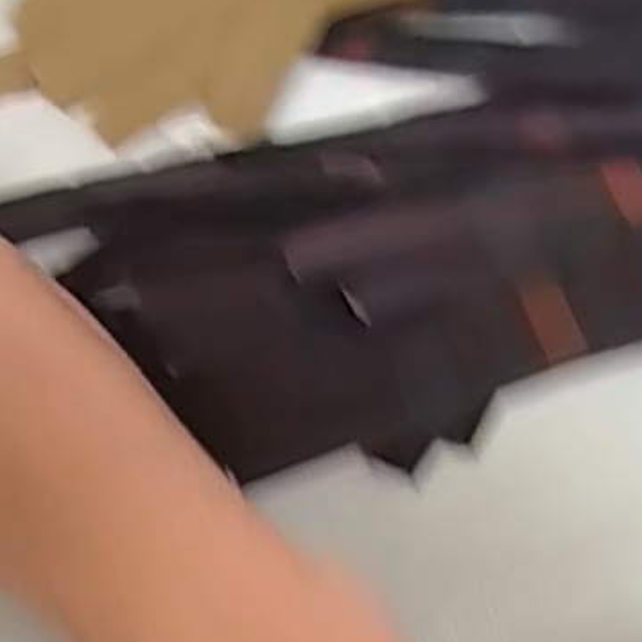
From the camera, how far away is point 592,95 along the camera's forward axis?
0.309 meters

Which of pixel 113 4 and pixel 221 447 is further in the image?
pixel 113 4

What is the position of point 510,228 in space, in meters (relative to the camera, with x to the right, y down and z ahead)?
(0.049, -0.024, 0.280)

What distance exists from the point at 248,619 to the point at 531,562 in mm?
76

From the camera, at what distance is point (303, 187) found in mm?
291

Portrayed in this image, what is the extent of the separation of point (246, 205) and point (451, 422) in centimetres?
7.9

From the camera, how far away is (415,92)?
331 millimetres

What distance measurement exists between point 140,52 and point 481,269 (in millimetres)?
142

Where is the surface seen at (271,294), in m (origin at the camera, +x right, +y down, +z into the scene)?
(-0.012, -0.007, 0.273)

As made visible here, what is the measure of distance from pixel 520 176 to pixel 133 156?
4.59 inches

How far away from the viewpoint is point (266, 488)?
10.69 inches

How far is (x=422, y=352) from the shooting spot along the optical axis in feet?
0.879

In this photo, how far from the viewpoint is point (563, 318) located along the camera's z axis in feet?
0.909

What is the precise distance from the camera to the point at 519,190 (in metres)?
0.288

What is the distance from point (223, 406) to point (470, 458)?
0.205 feet

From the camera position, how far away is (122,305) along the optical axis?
28.9cm

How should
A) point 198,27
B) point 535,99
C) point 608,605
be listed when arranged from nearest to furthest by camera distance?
1. point 608,605
2. point 535,99
3. point 198,27

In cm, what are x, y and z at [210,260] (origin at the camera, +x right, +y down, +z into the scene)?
(-2.9, -1.6, 28.4)

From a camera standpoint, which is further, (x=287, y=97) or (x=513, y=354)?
(x=287, y=97)

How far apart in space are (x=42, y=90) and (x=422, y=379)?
15.9 centimetres

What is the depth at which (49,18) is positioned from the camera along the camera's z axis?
0.341 metres

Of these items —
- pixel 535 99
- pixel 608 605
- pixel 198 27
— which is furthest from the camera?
pixel 198 27

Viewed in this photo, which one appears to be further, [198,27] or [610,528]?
[198,27]
